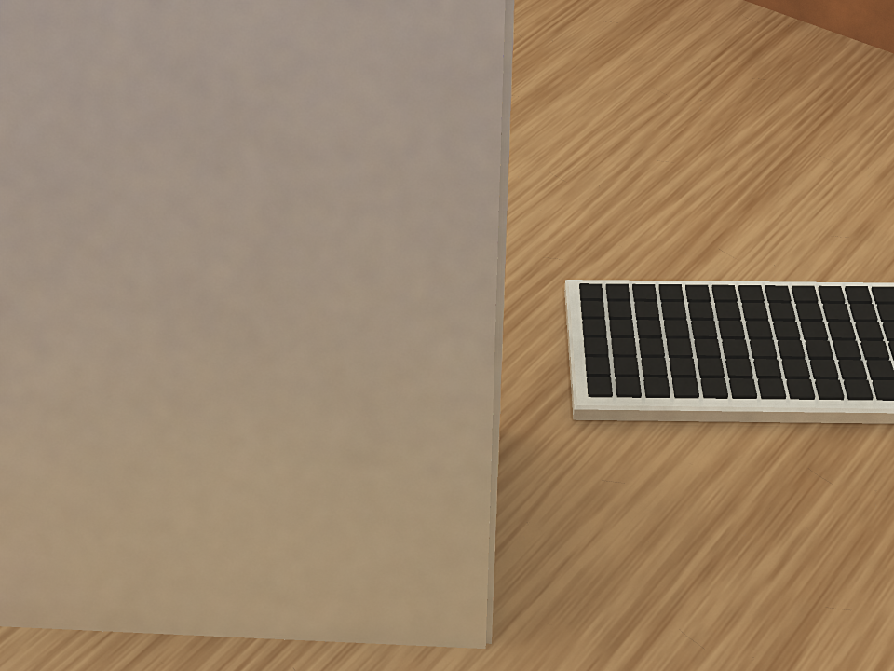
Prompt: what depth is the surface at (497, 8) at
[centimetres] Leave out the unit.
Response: 50.3

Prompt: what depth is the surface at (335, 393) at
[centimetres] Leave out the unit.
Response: 64.7

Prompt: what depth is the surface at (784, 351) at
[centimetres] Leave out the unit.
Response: 93.5

